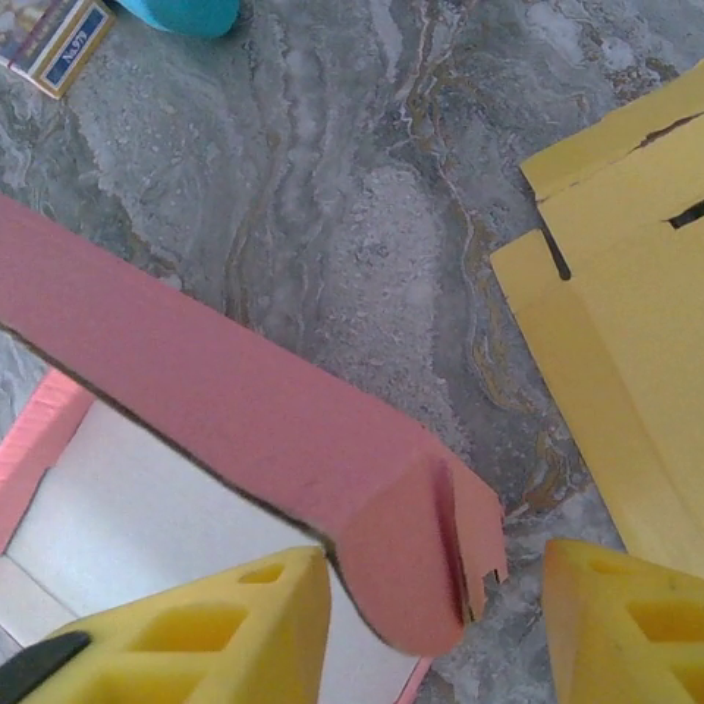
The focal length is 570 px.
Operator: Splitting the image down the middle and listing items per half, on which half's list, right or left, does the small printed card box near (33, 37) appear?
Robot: left
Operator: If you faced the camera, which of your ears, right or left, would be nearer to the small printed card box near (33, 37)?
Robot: right
